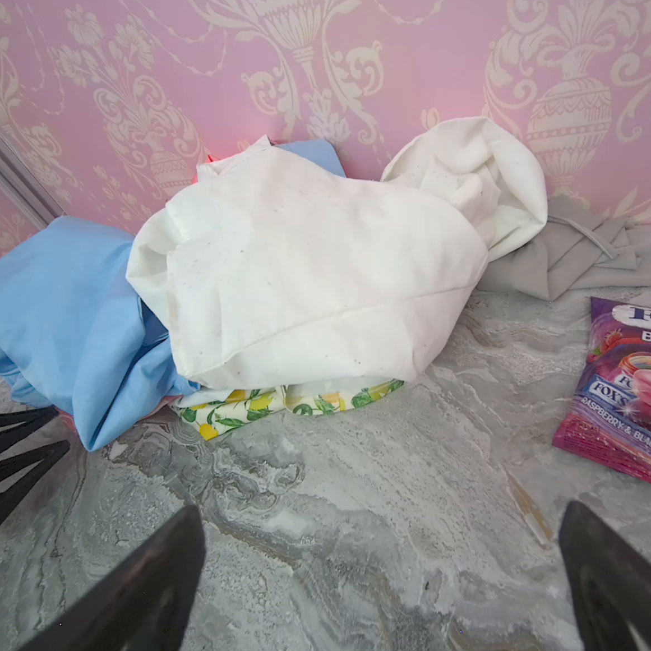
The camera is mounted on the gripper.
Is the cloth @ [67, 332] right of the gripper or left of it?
Should be left.
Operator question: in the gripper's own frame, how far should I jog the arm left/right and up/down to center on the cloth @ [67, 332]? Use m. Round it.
Shift 0.27 m to the left and 0.08 m down.
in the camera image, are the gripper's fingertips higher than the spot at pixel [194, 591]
Yes.
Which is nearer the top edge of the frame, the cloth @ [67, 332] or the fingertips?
The cloth @ [67, 332] is closer to the top edge than the fingertips.
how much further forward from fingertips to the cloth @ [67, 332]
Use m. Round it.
About 0.23 m along the axis.
